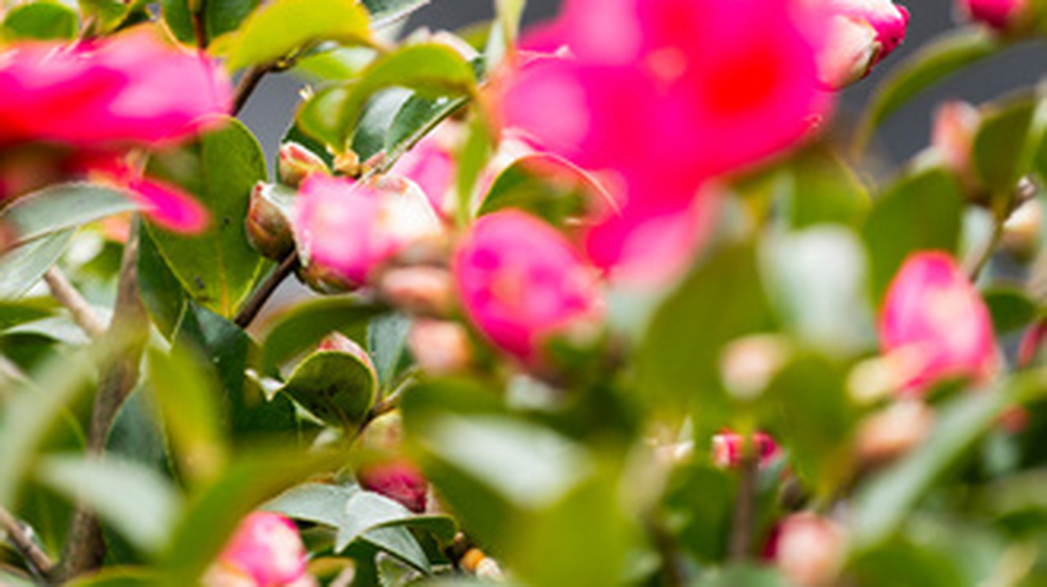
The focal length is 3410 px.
* **the green leaf at 223,236 camera range:** 742 millimetres
* **depth to the pink camellia blossom at 33,103:** 609 millimetres
* **Distance (the green leaf at 223,236, the spot at pixel 848,433):** 185 millimetres
* **dist the spot at pixel 642,26 to the pink camellia blossom at 33,103:** 110 millimetres
* **the spot at pixel 693,195 depth (from camera):** 589 millimetres
